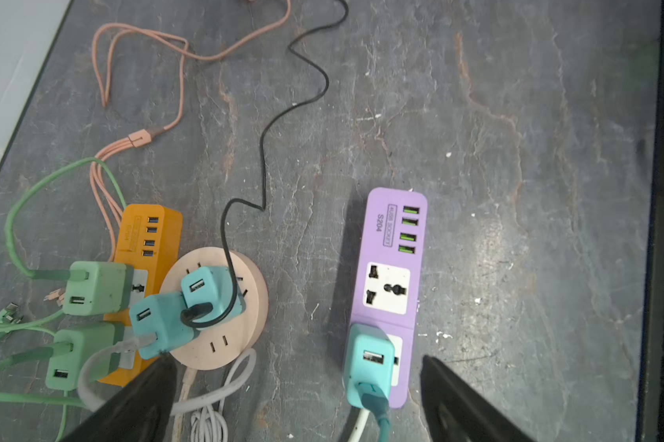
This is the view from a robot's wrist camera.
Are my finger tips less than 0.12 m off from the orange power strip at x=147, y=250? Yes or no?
No.
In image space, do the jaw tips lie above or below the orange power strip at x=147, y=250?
Below.
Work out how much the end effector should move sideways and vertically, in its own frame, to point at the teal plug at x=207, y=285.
Left by 6.5 cm, then down by 4.1 cm.
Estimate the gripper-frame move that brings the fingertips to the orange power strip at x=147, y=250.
Left by 14.6 cm, then down by 5.6 cm, then forward by 16.0 cm.
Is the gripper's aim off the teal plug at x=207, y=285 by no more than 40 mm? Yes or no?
No.
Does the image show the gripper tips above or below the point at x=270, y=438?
Above.
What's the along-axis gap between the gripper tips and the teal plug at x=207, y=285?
9.3 cm.
